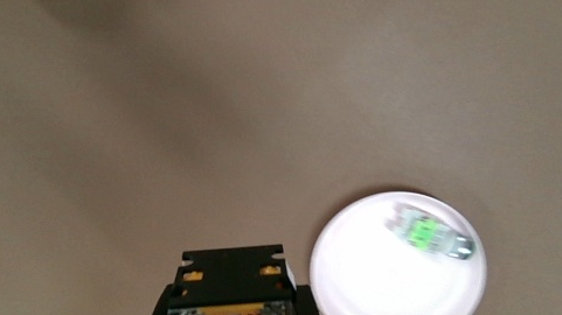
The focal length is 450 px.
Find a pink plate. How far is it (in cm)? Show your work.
Location: (377, 299)
Edge pixels: (323, 229), (475, 309)
Apparent size = √((475 - 323)² + (309 - 229)²) = 172 px
True size ≈ 19.1 cm
Depth = focal length · true size / apparent size = 450 · 19.1 / 172 = 50.0 cm
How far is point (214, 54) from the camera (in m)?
0.482
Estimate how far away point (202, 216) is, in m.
0.513
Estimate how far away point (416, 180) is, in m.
0.490
